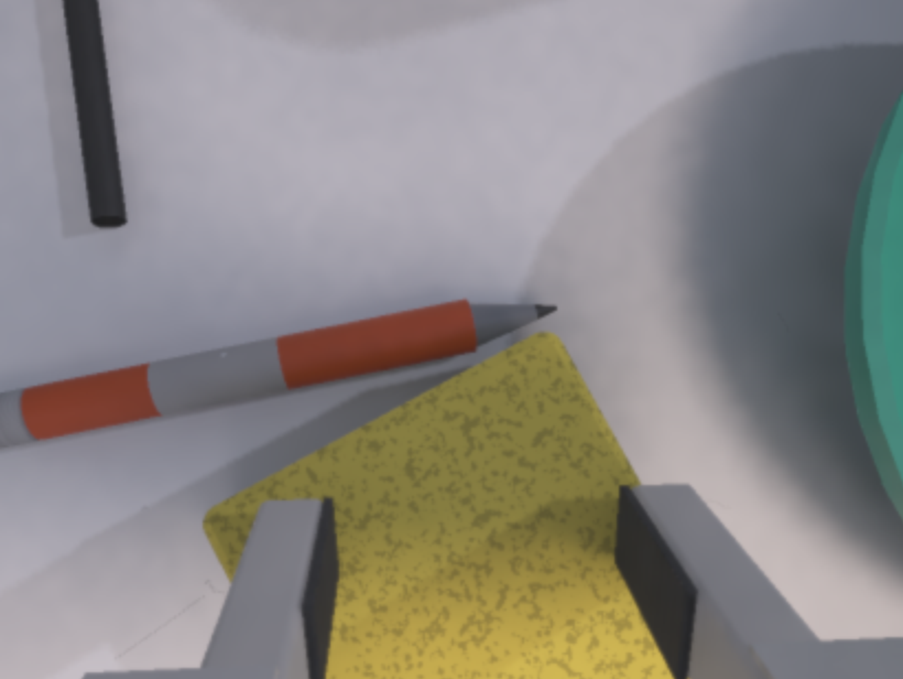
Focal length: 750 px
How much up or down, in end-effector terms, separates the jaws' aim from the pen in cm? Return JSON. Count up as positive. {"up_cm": 1.8}
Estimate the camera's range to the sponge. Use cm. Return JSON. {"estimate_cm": 12.3}
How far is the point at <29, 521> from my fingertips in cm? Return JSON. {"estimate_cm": 9.1}
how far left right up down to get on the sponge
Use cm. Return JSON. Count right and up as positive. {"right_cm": 0.5, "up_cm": -2.0}
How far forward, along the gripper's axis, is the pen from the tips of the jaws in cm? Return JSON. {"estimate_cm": 2.9}
